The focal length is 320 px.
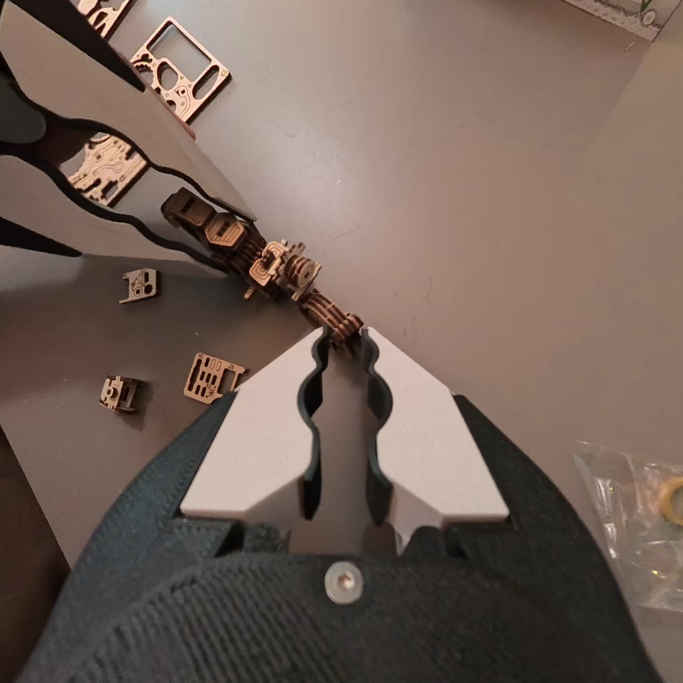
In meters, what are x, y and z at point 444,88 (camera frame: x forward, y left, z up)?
(0.202, -0.061, 0.150)

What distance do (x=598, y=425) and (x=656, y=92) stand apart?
0.170m

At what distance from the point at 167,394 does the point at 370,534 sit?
0.152 meters

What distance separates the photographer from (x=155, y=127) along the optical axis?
14.4cm

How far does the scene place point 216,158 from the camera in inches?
9.46

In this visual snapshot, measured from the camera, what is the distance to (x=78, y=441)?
0.224 m

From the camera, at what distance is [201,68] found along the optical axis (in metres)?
0.261

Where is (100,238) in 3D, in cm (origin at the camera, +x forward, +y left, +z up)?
(15.1, 10.9, 4.6)

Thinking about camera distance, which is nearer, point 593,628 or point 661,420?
point 593,628

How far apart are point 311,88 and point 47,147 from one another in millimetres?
158

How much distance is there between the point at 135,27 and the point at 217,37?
90 millimetres

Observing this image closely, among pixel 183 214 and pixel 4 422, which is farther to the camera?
pixel 4 422

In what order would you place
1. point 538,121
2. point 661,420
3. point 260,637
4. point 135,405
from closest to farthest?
point 260,637, point 661,420, point 538,121, point 135,405

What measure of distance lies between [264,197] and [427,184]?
0.105m

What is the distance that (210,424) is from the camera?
3.26 inches

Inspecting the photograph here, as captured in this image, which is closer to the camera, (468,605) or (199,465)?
(468,605)

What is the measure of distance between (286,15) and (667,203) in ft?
0.899

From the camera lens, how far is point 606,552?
13.3cm

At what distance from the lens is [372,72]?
218mm

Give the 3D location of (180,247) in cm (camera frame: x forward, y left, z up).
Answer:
(17.2, 8.4, 4.8)

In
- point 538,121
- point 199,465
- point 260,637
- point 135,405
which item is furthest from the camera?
point 135,405

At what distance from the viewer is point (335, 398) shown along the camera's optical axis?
18.1cm

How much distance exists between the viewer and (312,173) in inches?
8.49
